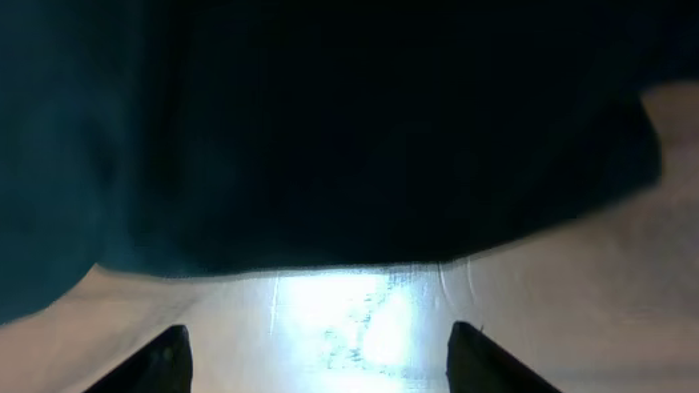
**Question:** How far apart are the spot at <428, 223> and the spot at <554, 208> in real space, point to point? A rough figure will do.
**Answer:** 3 cm or so.

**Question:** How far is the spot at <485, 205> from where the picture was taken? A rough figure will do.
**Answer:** 12 cm or so.

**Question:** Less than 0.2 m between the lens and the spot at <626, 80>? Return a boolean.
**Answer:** True

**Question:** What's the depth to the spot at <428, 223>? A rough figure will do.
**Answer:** Around 13 cm.

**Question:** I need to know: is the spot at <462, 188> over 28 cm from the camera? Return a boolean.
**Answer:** False

